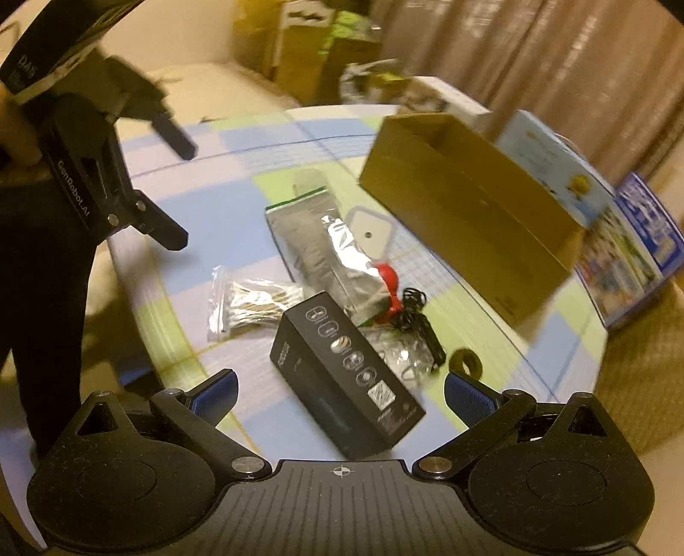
Operator: Say the depth of the spot at pixel (405, 318).
[a] 317 millimetres
[b] 152 millimetres
Robot: [a] 317 millimetres
Operator: The spot at pixel (147, 96) — depth?
[a] 174 millimetres
[b] 120 millimetres
Robot: [a] 174 millimetres
Operator: Let me know the depth of the spot at pixel (263, 203).
[a] 401 millimetres
[b] 253 millimetres
Robot: [a] 401 millimetres
Operator: Would the spot at pixel (426, 60) be more than 1000 millimetres from the camera in this shot?
[a] No
[b] Yes
Robot: [b] Yes
